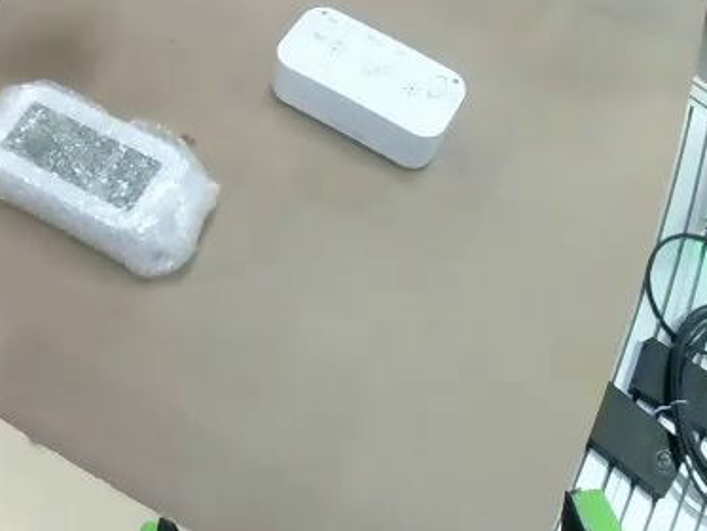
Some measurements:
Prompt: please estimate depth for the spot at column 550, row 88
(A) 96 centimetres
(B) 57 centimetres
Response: B

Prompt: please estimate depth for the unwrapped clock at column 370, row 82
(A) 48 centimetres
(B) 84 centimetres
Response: A

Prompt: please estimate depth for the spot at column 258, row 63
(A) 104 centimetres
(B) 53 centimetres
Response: B

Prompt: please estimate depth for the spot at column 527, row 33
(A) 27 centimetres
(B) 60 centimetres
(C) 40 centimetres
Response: B

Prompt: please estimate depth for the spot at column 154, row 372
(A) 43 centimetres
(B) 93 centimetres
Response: A

